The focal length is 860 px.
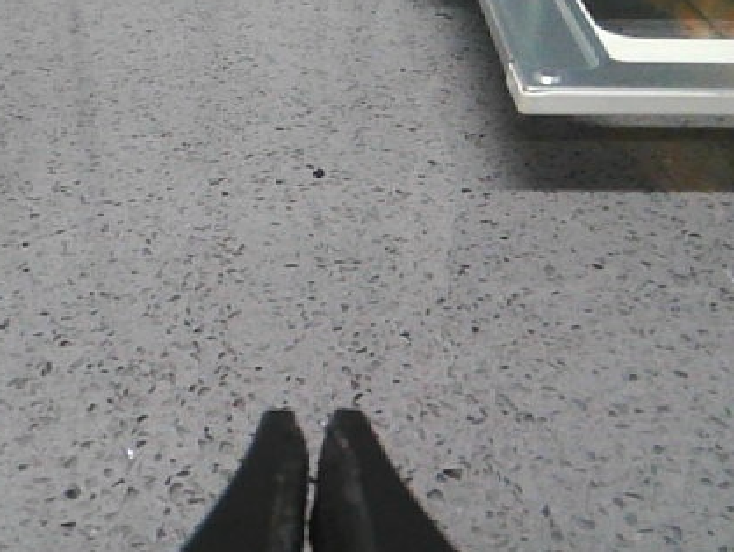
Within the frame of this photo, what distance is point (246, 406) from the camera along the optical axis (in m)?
0.184

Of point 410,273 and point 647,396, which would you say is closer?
point 647,396

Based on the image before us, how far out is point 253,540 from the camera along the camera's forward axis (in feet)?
0.258

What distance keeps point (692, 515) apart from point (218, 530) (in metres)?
0.117

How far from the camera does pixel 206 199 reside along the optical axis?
0.246 meters

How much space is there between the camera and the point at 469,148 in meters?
0.275

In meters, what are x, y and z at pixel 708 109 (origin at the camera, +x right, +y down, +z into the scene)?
(0.091, -0.045, 0.236)

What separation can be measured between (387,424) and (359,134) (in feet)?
0.412

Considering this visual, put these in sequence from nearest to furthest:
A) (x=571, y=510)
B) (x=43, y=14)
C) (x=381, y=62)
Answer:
(x=571, y=510) < (x=381, y=62) < (x=43, y=14)

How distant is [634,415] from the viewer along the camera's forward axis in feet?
0.613

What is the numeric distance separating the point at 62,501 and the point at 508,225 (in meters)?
0.136

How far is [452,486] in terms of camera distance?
17.1cm

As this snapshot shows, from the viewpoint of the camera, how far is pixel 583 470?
0.175 metres

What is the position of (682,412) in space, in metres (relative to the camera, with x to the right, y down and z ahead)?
(0.066, 0.028, 0.188)

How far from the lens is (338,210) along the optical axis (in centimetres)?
24.5

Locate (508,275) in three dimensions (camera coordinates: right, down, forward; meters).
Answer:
(0.036, 0.000, 0.223)

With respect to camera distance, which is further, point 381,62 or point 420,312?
point 381,62

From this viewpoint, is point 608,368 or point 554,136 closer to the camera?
point 608,368

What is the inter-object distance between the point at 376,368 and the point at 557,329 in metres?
0.045

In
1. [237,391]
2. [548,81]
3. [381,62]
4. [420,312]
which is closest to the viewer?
[237,391]

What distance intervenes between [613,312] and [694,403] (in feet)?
0.101

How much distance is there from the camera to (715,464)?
17.8 centimetres

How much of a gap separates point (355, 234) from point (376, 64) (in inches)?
4.45
